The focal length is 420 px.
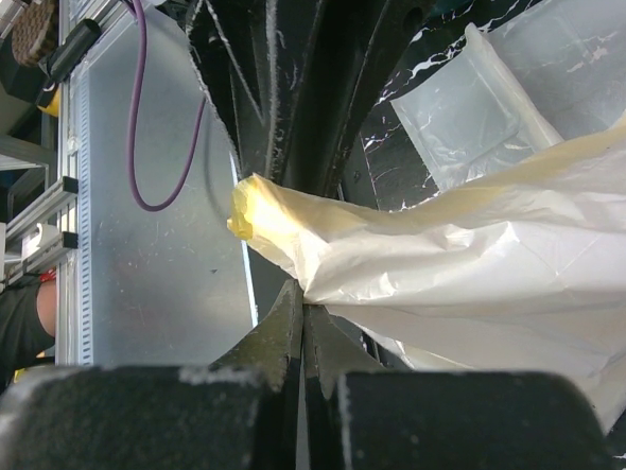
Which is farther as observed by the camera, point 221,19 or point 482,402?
point 221,19

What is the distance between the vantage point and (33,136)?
254.0cm

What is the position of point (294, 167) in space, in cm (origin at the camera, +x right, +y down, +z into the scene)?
(-0.7, -2.6, 16.0)

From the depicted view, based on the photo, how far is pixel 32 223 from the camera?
2.634ft

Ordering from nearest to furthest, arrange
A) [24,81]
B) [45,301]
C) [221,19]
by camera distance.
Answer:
[221,19]
[45,301]
[24,81]

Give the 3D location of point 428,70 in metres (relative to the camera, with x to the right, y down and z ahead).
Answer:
(0.106, -0.151, 0.385)

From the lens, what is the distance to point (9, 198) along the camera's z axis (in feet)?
8.054

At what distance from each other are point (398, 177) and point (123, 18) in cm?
66.3

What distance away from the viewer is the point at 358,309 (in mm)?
128

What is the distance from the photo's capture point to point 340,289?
0.121 metres

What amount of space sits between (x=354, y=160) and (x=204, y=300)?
0.807 feet

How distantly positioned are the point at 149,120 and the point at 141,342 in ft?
1.101

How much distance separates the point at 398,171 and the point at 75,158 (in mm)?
658

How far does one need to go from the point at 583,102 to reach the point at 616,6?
0.072 meters

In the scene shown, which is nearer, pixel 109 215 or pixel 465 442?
pixel 465 442

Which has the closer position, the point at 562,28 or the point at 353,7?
the point at 353,7

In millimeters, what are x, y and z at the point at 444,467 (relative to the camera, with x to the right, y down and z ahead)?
(9, 17, 29)

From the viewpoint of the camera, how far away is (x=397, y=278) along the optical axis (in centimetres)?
11.8

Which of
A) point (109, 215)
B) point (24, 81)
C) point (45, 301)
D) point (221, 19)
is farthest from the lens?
point (24, 81)

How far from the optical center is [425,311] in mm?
123

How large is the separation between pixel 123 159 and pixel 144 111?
0.085m

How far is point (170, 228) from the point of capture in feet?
1.847

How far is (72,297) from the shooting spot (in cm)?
68.8
